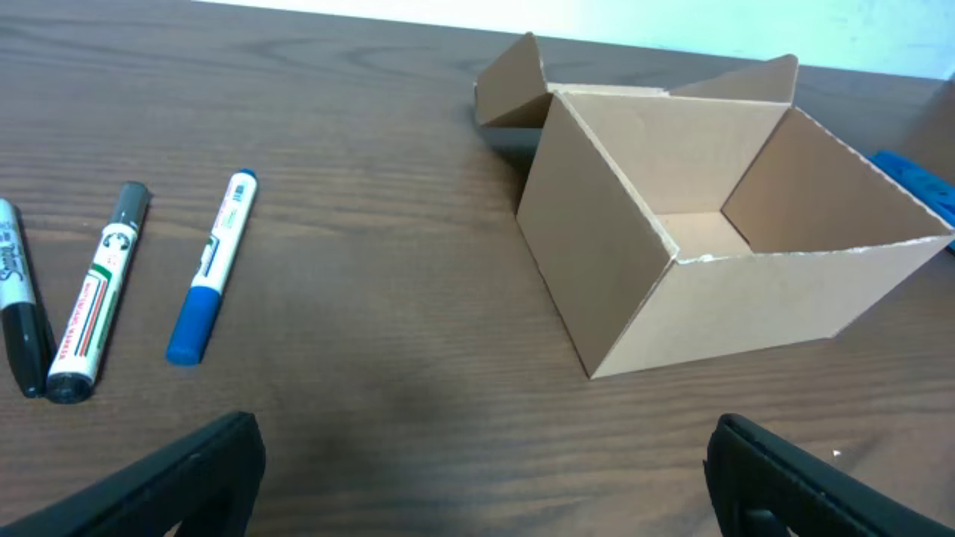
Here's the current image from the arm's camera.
1. Camera view: the white marker at column 203, row 297 left or right of the gripper?
Left.
2. Camera view: the box at column 724, row 233 left or right of the gripper?
Right.
3. How far from the camera would you say the box at column 724, row 233 is, in centimetres?
About 38.8 cm.
